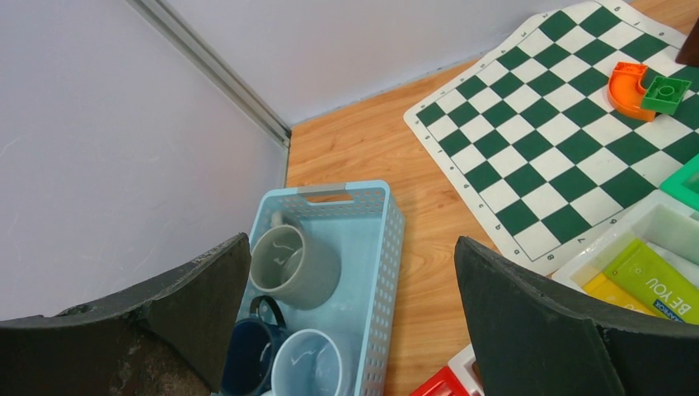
<question>Based on this wrist cam shot, is the dark blue mug left of where the TCP is now? Answer yes or no.</question>
<answer>yes</answer>
<question>If the end effector travels 40 cm straight along where it's pointed, does it stop short of the light blue basket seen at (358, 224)? Answer yes or no.</question>
<answer>no</answer>
<question>How far away along the pointing direction is the dark blue mug from the gripper fingertips?</question>
<answer>6.9 cm</answer>
